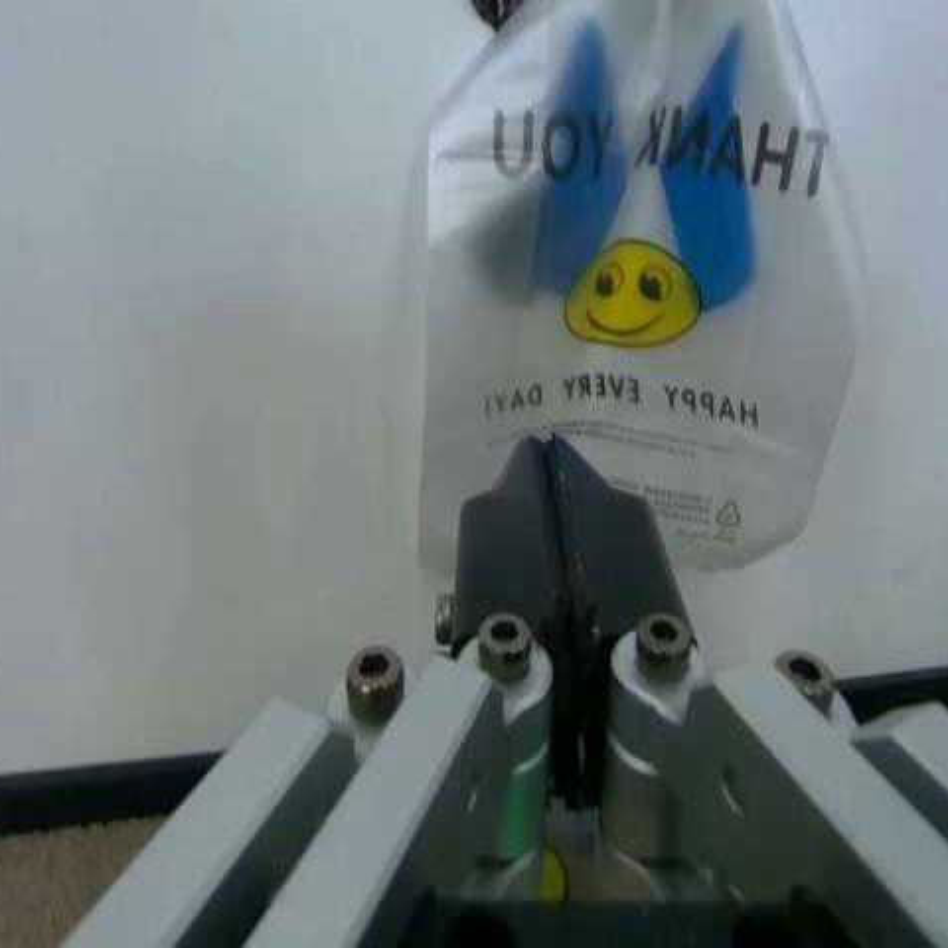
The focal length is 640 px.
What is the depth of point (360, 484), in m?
0.49
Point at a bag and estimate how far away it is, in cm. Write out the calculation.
Position in the image: (642, 261)
Edge pixels: (428, 279), (863, 286)
Size in pixels = √((863 − 428)² + (286 − 279)²) = 435 px
True size ≈ 28.8 cm
Distance from the camera = focal length × true size / size in pixels = 640 × 28.8 / 435 = 42.4 cm
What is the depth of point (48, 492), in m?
0.45
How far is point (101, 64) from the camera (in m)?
0.36
